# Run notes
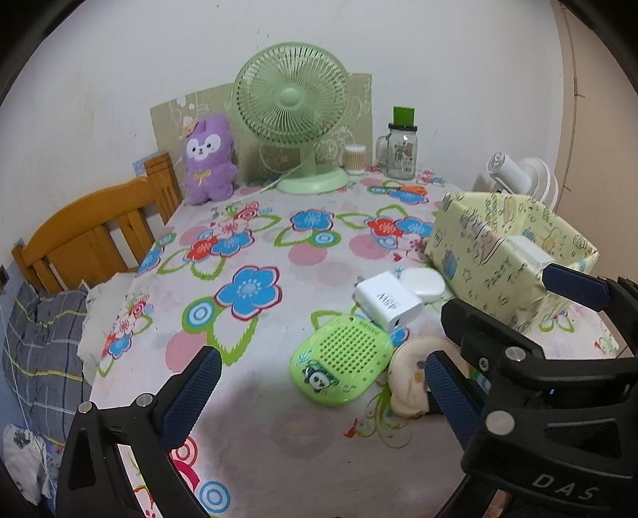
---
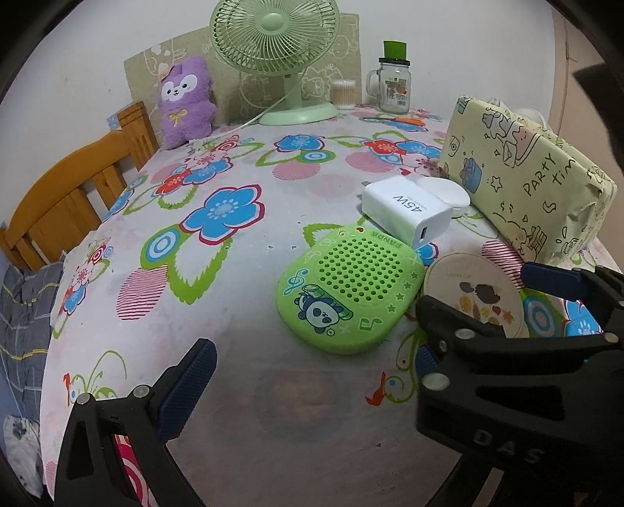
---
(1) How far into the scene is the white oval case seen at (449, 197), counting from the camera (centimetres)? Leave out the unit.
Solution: 17.2
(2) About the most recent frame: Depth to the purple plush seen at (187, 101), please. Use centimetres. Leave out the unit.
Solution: 34.7
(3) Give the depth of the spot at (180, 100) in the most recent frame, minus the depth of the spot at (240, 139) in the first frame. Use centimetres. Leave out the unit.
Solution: -19.6
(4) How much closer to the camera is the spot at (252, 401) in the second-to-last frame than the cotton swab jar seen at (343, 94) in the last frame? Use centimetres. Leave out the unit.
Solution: 25.6
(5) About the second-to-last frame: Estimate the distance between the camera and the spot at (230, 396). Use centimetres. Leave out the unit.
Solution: 18.5
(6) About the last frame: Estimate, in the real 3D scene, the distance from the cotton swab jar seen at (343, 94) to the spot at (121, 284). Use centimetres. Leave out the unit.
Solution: 55.8
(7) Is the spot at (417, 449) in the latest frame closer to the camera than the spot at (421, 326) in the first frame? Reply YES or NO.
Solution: YES
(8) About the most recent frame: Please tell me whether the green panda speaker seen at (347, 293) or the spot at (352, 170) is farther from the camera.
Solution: spot at (352, 170)
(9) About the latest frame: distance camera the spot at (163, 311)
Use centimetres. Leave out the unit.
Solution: 13.9
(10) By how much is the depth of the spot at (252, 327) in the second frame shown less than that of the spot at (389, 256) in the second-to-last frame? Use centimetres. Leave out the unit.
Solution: 18.8
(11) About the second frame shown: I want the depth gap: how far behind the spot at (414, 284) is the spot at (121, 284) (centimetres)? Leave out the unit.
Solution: 2.9
